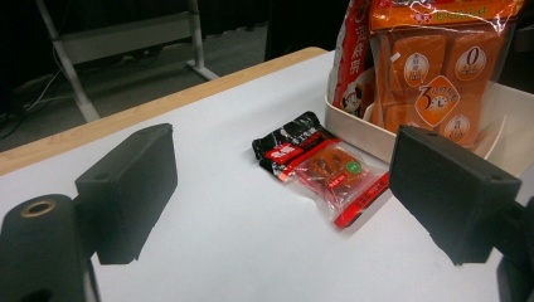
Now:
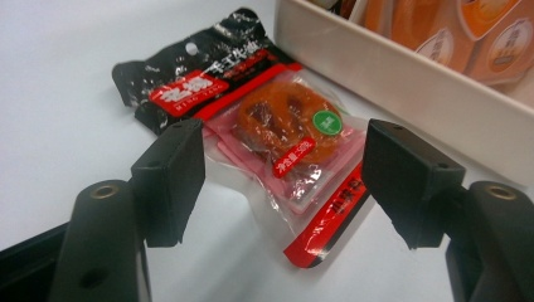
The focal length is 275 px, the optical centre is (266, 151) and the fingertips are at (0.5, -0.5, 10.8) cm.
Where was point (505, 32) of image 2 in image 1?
[451, 121]
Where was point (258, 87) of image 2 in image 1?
[318, 151]
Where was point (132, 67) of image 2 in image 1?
[258, 141]
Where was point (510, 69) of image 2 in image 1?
[464, 140]
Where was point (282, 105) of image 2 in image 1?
[330, 159]
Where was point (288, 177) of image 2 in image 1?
[334, 191]
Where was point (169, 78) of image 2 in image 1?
[274, 146]
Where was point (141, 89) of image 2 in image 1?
[262, 152]
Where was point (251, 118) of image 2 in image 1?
[316, 165]
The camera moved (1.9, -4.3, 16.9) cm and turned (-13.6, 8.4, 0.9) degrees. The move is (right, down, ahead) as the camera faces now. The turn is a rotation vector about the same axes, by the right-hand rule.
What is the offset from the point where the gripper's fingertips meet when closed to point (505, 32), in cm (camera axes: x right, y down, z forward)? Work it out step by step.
In image 1: (451, 121)
Lens distortion: small
Corrected for the turn = (451, 121) rotated by (13.6, -8.4, -0.9) degrees = (404, 55)
Disparity in x = 404 − 505 = -101 px
Pixels from centre = 404 − 266 = 138 px
Depth = (focal length × move right − pixels from centre × move ahead) ÷ disparity = (275 × 1.9 − 138 × 16.9) ÷ (-101) = (522.5 − 2332.2) ÷ (-101) = -1809.7 ÷ (-101) = 17.9 cm
Right of the camera ≈ 15.7 cm
Down from the camera ≈ -7.9 cm
Offset = (right, down, depth) − fingertips = (15.7, -7.9, 17.9) − (0.5, -0.5, 10.8) = (15.2, -7.4, 7.1) cm
Is that point where the fingertips would close? no
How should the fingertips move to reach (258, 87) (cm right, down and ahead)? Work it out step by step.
In image 1: (318, 151)
Lens distortion: small
Corrected for the turn = (318, 151) rotated by (13.6, -8.4, -0.9) degrees = (277, 84)
Disparity in x = 277 − 258 = 19 px
Pixels from centre = 277 − 266 = 11 px
Depth = (focal length × move right − pixels from centre × move ahead) ÷ disparity = (275 × 1.9 − 11 × 16.9) ÷ 19 = (522.5 − 185.9) ÷ 19 = 336.6 ÷ 19 = 17.7 cm
Right of the camera = (x − centre x) × depth ÷ focal length = (258 − 266) × 17.7 ÷ 275 = -0.5 cm
Down from the camera = (y − centre y) × depth ÷ focal length = (87 − 151) × 17.7 ÷ 275 = -4.1 cm
Offset = (right, down, depth) − fingertips = (-0.5, -4.1, 17.7) − (0.5, -0.5, 10.8) = (-1.0, -3.6, 6.9) cm
Is that point where the fingertips would close? no
